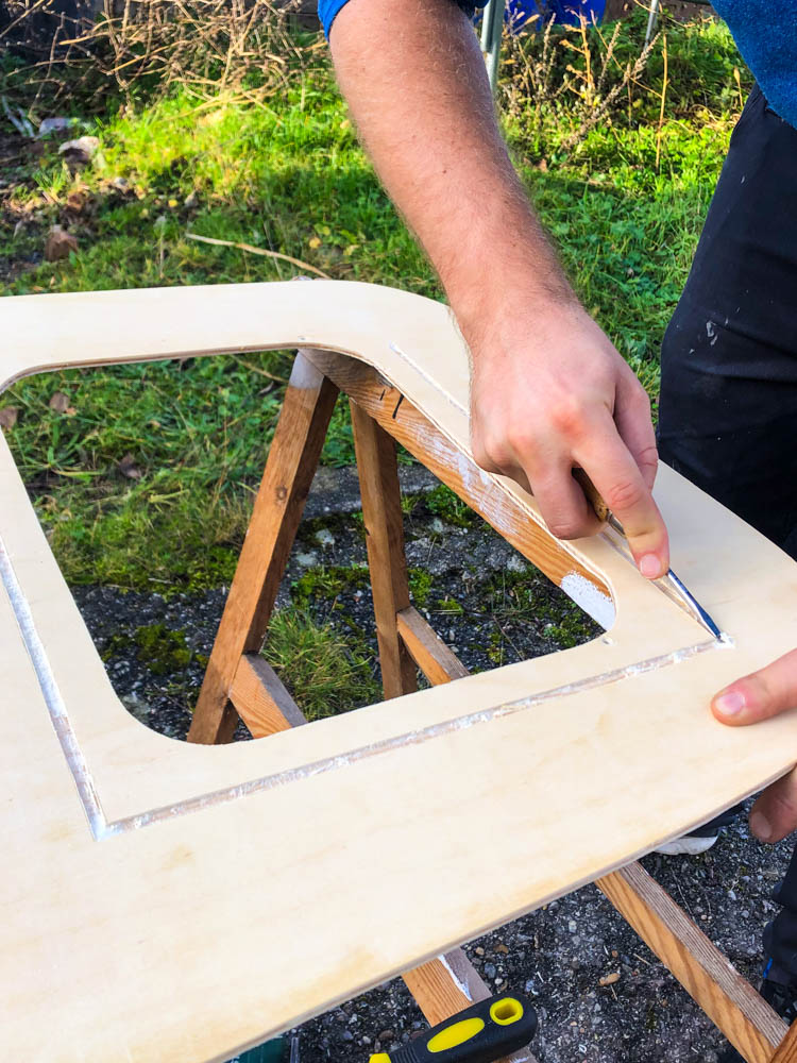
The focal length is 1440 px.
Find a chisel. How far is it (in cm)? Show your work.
Pixel: (664, 579)
Endpoints: (573, 471), (719, 639)
Size in the image = sqrt((719 - 573)^2 + (639 - 471)^2) = 223 px
Actual size ≈ 13.0 cm
Depth = focal length * actual size / size in the image = 1440 * 13.0 / 223 = 83.9 cm
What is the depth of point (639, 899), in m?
1.049
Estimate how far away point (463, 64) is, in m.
0.935
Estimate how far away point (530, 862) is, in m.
0.693
